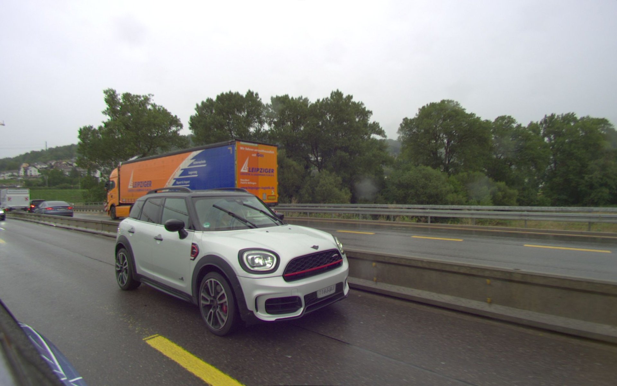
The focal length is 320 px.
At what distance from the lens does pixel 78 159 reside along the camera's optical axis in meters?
64.0

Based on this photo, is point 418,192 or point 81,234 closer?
point 81,234

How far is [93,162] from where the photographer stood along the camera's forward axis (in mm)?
69507

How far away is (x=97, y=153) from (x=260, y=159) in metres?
63.3

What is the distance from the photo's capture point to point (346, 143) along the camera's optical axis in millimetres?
70296

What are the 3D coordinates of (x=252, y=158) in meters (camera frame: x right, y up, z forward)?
(-2.18, 1.40, 13.65)

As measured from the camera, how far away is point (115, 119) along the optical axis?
62.7 metres

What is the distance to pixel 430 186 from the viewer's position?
69.1 metres

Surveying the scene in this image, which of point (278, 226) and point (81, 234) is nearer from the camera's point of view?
point (278, 226)

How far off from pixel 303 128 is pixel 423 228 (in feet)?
189

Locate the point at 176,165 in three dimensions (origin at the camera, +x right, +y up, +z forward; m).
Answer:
(-6.90, 1.38, 17.43)

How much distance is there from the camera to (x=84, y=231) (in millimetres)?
14388

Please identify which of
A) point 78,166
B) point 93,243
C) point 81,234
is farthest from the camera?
point 78,166

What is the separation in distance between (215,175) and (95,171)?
63940 mm

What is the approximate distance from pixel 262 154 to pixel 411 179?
61.4 m

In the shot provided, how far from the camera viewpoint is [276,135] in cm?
7031

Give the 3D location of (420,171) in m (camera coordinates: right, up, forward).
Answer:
(26.55, 4.47, 72.61)

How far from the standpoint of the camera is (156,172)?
62.2 feet

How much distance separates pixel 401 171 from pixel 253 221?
246 feet

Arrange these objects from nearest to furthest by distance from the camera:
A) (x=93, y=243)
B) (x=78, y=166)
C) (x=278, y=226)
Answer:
1. (x=278, y=226)
2. (x=93, y=243)
3. (x=78, y=166)

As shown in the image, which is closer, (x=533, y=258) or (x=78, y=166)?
(x=533, y=258)

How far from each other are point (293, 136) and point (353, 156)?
14152 millimetres

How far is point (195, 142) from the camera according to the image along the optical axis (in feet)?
242
